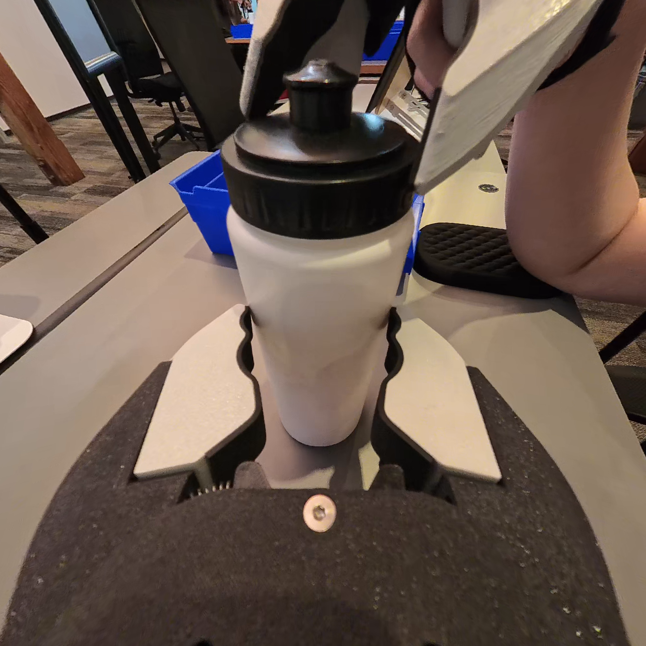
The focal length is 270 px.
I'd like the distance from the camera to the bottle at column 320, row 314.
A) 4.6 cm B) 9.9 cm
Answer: B
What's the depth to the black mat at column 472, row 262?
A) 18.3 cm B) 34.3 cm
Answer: B
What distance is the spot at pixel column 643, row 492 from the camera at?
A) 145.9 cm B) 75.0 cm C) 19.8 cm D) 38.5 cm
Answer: C
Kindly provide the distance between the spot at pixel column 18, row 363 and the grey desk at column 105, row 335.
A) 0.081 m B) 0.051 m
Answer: A
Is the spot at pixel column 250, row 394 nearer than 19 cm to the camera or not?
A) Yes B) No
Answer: A
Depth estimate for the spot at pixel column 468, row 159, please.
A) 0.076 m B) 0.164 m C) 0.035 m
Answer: A
